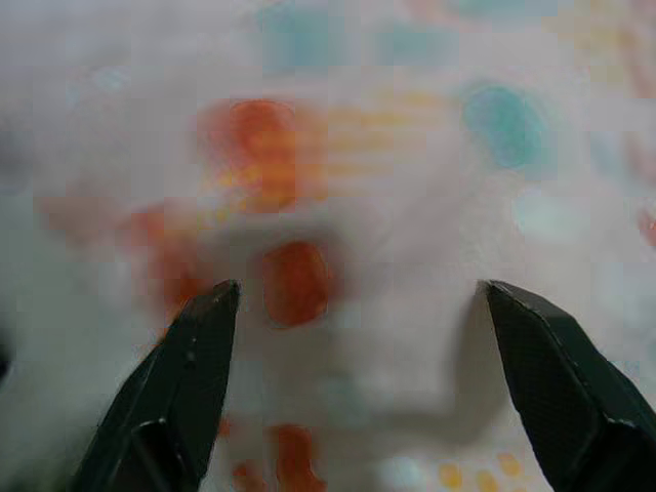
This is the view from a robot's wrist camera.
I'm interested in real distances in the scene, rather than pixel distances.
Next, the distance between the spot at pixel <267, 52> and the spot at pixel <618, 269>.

12.0 cm

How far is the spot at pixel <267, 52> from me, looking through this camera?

11.5 cm

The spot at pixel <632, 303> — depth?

12.2 cm

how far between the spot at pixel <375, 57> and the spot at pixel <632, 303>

10.4 cm

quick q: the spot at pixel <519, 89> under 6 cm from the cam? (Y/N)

N

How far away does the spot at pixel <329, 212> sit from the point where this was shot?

11.0 cm

